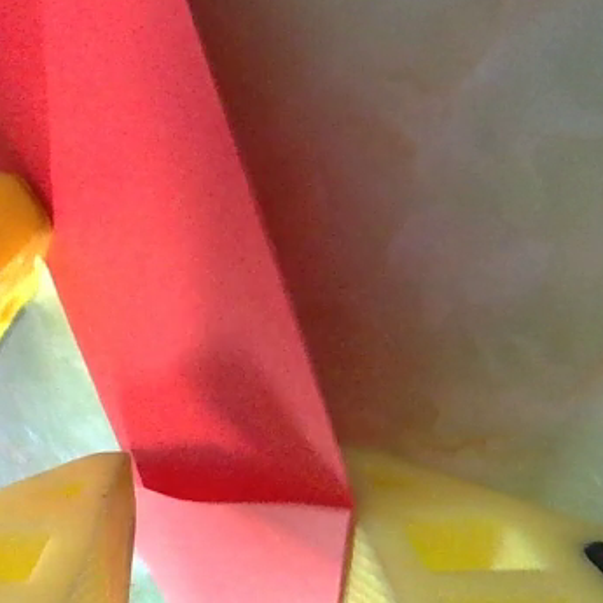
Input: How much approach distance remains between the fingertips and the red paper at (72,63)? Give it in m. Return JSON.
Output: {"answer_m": 0.046}
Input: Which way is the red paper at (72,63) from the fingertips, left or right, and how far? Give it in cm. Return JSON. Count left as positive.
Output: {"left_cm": 2.5}
